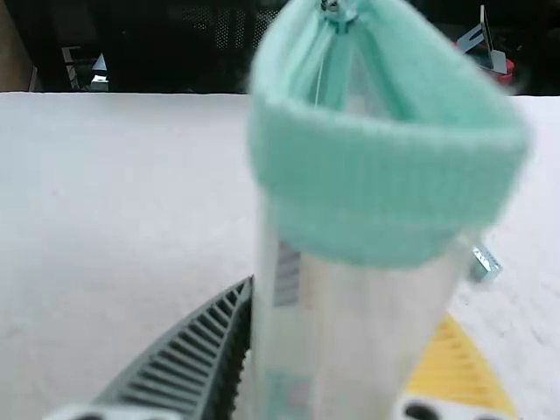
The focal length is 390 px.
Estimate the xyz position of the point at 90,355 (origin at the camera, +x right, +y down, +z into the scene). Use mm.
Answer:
(-114, 86, 237)

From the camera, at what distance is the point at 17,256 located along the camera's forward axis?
0.279 meters

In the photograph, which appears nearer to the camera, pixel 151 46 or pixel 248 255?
pixel 248 255

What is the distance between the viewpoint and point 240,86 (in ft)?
2.053

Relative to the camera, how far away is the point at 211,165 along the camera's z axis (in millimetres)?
377

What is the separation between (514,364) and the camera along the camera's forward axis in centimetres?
26.8

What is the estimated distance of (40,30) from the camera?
1.337 meters

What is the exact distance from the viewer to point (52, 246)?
289 mm

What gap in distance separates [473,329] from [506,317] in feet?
0.106

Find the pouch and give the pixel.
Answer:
[367, 227]

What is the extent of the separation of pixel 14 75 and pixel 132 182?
1124mm

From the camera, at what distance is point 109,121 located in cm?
40.7

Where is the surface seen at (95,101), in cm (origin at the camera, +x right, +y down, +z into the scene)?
(-20.0, -12.0, 43.0)

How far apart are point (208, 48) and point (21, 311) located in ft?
1.460

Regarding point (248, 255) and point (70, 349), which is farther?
point (248, 255)

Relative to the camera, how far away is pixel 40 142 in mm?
370

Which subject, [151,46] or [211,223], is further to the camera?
[151,46]

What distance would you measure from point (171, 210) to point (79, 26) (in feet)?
4.635
